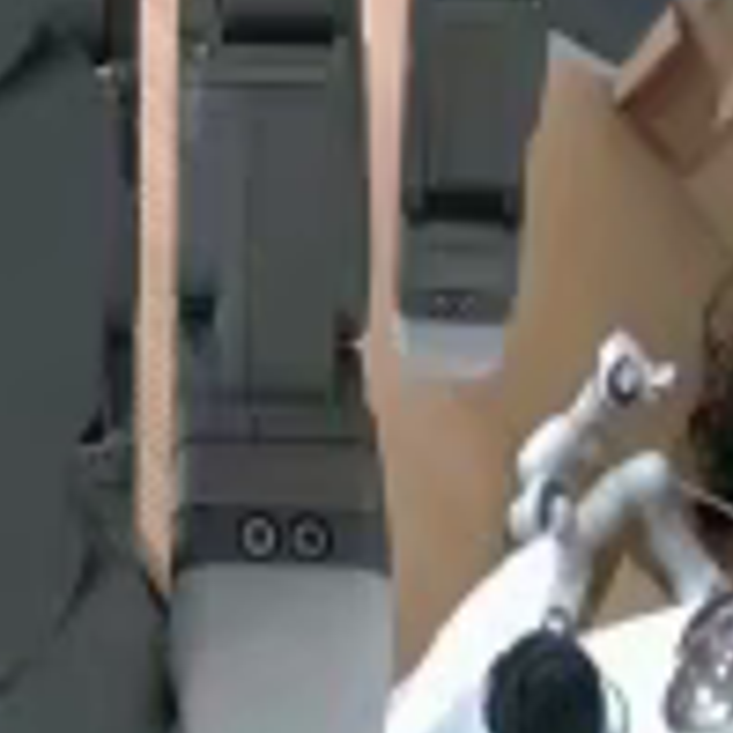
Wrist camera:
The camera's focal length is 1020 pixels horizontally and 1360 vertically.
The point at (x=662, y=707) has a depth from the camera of 0.83 m.
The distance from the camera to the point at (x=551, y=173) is 3.26 m.
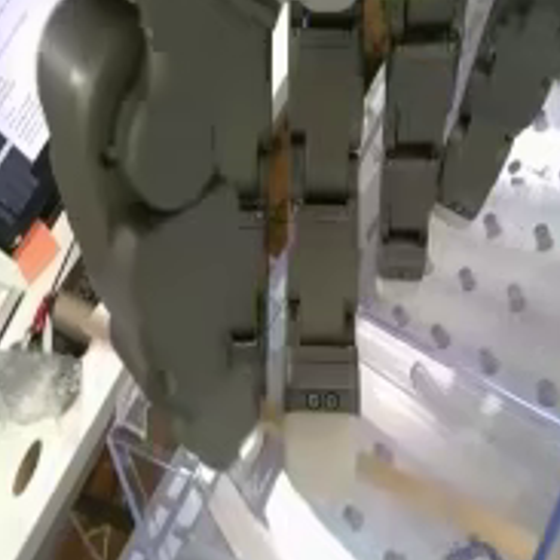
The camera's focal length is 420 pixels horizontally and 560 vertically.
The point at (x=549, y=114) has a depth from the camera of 0.20 m.
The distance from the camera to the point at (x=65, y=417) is 0.57 m.
